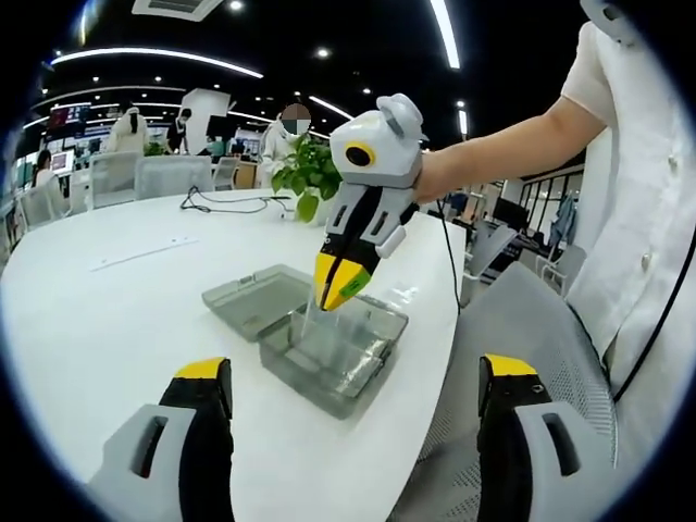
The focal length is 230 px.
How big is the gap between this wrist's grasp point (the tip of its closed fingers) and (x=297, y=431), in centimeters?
11.8

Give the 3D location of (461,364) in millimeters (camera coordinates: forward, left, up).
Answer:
(279, -157, -152)

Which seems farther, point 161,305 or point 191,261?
point 191,261

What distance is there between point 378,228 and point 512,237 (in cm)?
127.5

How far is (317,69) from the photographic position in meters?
3.201

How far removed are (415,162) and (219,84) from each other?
6.114 metres

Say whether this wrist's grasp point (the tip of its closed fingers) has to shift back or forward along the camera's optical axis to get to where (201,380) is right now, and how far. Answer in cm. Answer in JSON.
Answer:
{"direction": "back", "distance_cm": 5.0}

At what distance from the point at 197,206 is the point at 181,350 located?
71.2 centimetres

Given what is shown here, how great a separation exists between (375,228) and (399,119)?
0.321 ft

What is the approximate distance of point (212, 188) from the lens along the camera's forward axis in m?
1.008

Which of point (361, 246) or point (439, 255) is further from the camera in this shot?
point (439, 255)

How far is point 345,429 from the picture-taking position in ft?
0.566

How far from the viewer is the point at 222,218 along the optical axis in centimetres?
63.8

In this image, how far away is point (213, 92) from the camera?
3.668 meters

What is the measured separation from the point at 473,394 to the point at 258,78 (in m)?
5.747

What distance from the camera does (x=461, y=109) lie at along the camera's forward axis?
344.8 cm

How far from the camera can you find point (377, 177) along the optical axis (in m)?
0.197

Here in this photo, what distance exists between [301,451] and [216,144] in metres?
4.120

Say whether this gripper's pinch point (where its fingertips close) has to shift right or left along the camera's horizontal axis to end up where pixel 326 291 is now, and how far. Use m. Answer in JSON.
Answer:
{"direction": "left", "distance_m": 0.026}

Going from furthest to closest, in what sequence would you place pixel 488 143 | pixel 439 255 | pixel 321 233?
1. pixel 439 255
2. pixel 321 233
3. pixel 488 143

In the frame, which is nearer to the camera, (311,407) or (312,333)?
(311,407)

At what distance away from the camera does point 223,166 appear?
7.791 feet

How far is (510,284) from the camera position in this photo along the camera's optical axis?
1.064 ft

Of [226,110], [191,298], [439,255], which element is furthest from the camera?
[226,110]

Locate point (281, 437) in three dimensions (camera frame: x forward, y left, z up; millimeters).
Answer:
(148, 63, -156)

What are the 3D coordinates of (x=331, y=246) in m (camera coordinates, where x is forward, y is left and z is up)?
(0.210, 0.020, 0.012)

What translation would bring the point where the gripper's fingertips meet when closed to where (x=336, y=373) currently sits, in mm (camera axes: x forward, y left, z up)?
(119, 22, -70)
